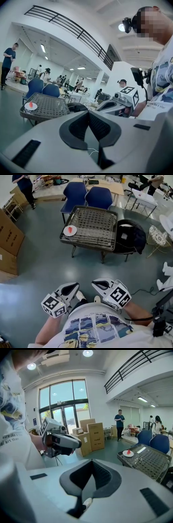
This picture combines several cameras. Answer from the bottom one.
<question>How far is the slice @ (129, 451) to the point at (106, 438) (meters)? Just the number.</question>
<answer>2.42</answer>
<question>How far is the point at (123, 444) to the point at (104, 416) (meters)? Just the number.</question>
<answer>2.21</answer>
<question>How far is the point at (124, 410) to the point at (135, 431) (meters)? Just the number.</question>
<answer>1.97</answer>
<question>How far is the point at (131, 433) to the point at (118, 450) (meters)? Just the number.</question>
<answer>2.86</answer>
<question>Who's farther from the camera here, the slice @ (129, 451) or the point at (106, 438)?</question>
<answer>point at (106, 438)</answer>
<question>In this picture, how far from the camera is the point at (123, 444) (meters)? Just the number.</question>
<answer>2.03</answer>
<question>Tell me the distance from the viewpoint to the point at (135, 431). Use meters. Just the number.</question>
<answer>2.88</answer>
